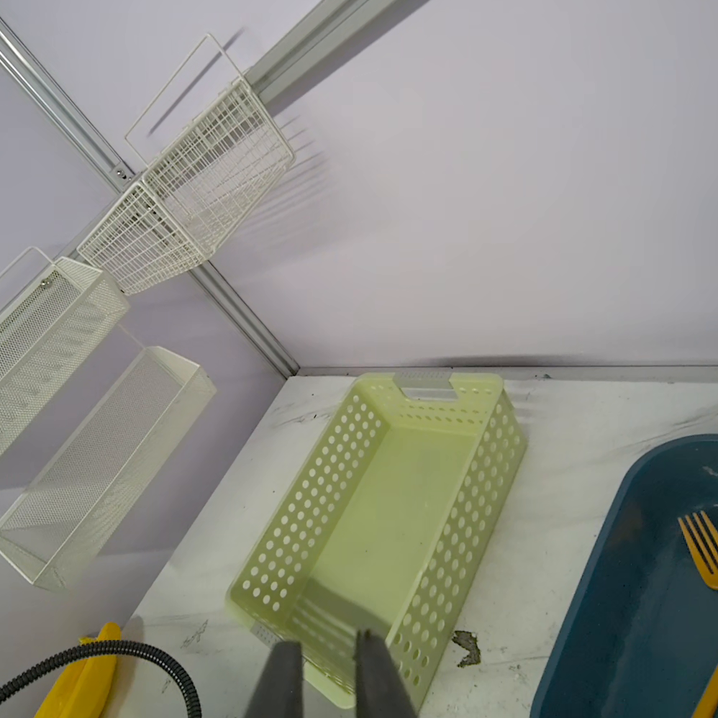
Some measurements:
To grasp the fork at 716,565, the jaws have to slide right.
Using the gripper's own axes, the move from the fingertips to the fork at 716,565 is 0.268 m right, 0.161 m down and 0.175 m forward.
